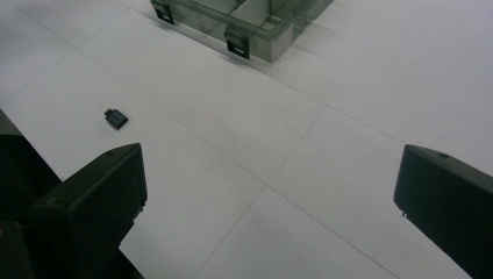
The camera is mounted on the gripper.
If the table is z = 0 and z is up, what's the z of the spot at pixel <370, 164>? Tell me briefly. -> It's 0.0 cm up.
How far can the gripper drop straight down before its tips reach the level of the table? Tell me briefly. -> The tips are 9.4 cm up.
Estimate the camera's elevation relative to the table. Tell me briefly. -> The camera is at 19.7 cm.
